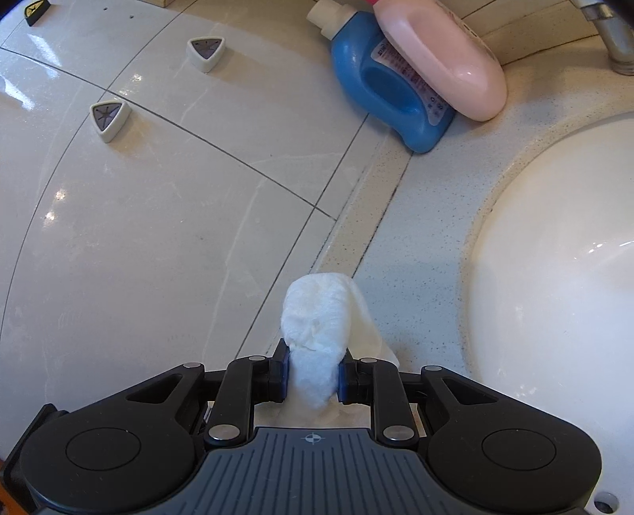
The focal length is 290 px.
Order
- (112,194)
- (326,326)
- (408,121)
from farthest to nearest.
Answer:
(408,121) > (112,194) > (326,326)

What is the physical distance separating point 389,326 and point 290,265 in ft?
0.461

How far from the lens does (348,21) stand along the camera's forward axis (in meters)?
0.276

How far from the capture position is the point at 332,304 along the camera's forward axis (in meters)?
0.136

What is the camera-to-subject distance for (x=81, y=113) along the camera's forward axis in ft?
0.783

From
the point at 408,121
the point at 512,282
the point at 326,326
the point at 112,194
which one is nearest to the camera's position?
the point at 326,326

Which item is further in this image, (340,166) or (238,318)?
(340,166)

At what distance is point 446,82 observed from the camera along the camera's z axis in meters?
0.227

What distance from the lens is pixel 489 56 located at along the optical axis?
23.4 centimetres

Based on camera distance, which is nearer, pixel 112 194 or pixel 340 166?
pixel 112 194

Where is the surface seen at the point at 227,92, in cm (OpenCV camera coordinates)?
(-10.5, -20.0, 30.6)

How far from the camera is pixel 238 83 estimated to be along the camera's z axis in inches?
12.18

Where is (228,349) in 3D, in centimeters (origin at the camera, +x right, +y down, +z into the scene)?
(-10.2, 10.6, 32.2)

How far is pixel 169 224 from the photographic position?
293 millimetres

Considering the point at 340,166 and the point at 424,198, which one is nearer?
the point at 424,198

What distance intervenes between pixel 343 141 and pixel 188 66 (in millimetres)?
223

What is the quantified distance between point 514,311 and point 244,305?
276mm

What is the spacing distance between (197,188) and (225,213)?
0.043 metres

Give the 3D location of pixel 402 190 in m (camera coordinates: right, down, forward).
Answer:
(0.109, -0.086, 0.362)

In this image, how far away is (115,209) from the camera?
0.268 m

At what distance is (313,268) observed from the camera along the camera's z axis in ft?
1.156

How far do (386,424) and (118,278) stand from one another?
0.316 metres

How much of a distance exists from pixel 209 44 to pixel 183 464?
0.390m
